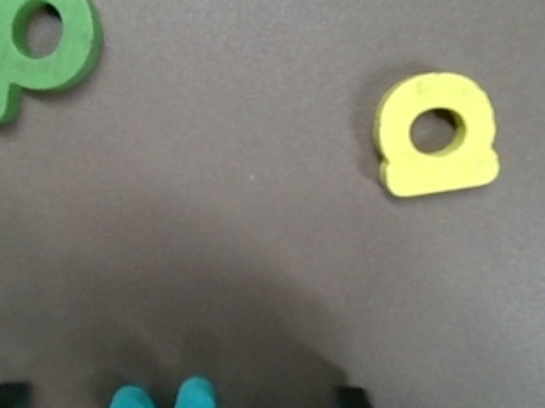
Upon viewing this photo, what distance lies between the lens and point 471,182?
0.144 m

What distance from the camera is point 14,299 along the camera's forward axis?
14.8cm

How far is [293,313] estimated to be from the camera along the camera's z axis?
15.3cm

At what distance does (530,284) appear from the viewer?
15.6 centimetres

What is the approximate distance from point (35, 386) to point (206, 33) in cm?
8.9

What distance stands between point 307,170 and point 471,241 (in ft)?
0.133

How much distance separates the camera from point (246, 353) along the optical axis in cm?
15.4

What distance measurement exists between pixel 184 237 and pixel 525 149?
0.257ft

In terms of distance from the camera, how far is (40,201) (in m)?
0.146

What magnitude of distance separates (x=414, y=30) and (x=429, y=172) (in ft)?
0.103

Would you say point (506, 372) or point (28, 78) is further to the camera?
point (506, 372)

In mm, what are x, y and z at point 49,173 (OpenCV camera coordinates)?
(-49, -7, 145)

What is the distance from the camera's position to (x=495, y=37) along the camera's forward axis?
14.8cm

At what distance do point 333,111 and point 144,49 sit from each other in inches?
1.71

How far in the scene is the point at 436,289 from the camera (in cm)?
15.4

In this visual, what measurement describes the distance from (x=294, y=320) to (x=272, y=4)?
0.231 feet

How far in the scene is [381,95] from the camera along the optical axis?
0.485 ft

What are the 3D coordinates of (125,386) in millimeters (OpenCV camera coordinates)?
(-33, 41, 152)

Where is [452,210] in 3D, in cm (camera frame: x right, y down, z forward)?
(4.0, 0.1, 15.2)
